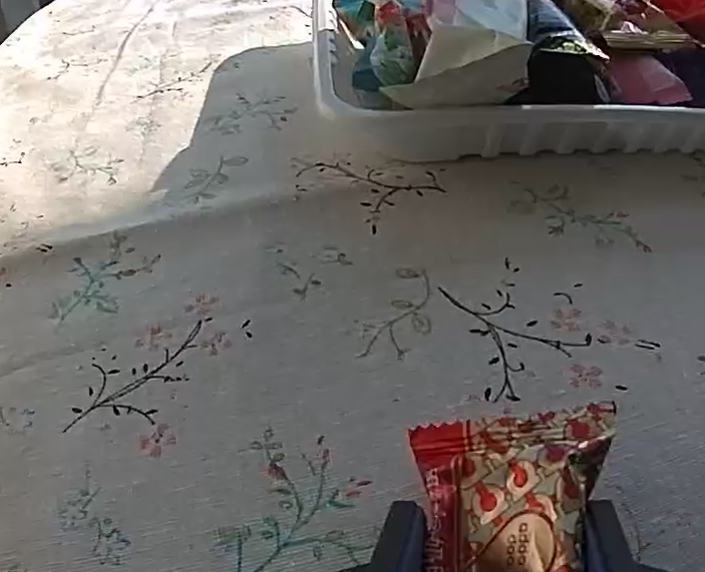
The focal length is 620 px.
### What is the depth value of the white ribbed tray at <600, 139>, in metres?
0.222 metres

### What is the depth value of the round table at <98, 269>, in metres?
0.204 metres

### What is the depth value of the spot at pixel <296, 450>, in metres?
0.145 metres

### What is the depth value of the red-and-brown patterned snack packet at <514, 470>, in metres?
0.112 metres

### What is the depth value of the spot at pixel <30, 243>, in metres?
0.220 metres

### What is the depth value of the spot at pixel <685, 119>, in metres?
0.205 metres

